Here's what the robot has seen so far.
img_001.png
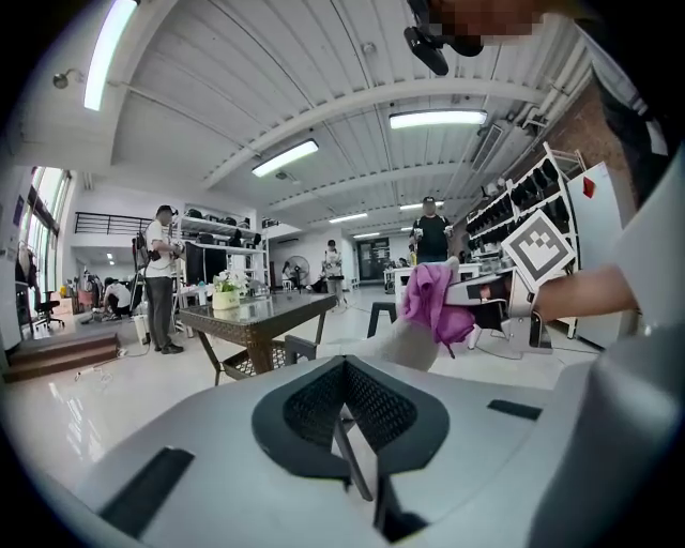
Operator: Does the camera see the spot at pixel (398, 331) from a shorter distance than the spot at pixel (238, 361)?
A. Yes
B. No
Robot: A
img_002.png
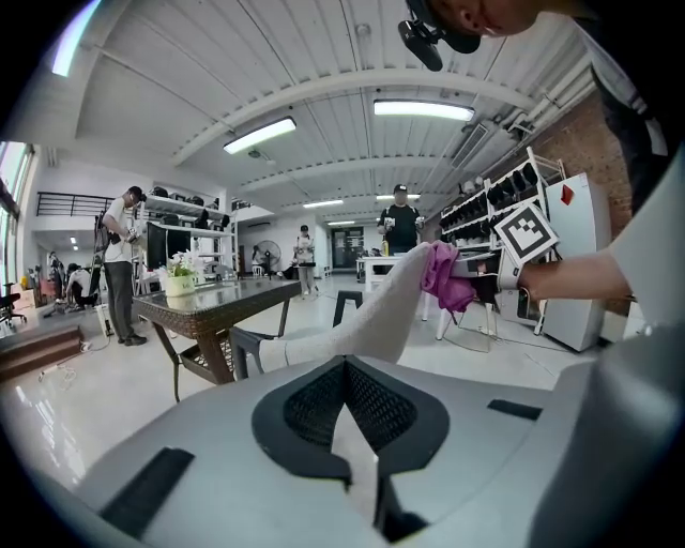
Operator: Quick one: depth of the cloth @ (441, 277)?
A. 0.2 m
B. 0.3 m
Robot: B
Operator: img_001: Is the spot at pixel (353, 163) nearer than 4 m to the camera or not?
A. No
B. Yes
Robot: B
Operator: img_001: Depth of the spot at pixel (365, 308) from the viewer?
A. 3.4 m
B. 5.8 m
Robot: A
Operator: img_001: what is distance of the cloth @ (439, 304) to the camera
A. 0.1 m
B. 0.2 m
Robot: B
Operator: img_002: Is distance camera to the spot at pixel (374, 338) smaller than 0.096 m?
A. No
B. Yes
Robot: A
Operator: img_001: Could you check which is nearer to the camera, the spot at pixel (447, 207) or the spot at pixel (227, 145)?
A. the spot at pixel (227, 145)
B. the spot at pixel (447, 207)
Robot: A
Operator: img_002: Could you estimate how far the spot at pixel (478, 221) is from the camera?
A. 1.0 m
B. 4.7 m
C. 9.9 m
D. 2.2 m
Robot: D
